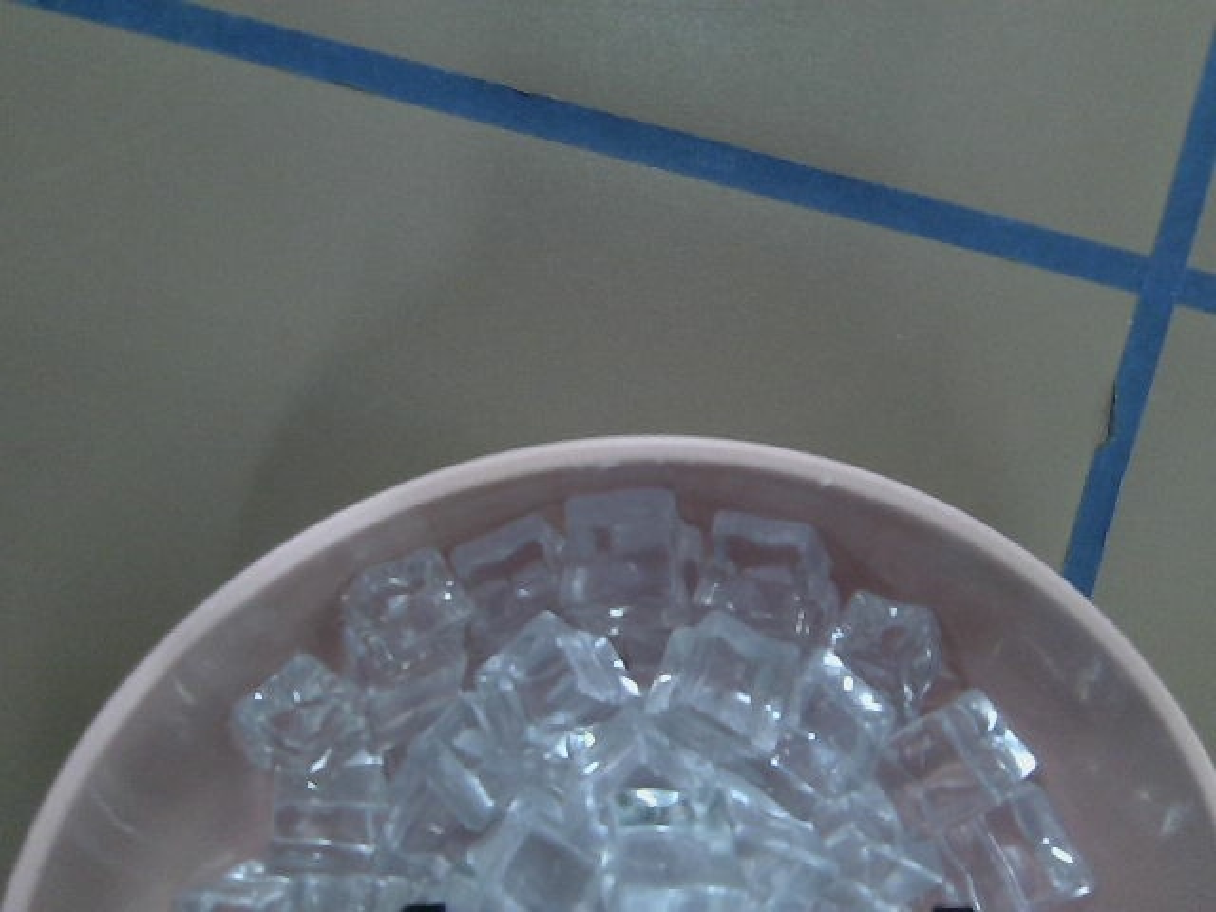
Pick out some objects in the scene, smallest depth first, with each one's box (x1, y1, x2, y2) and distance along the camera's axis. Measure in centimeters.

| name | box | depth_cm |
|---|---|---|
| pink bowl | [2, 437, 1216, 912] | 15.1 |
| clear plastic cube | [646, 612, 798, 762] | 17.1 |
| clear plastic cube | [694, 511, 840, 646] | 17.9 |

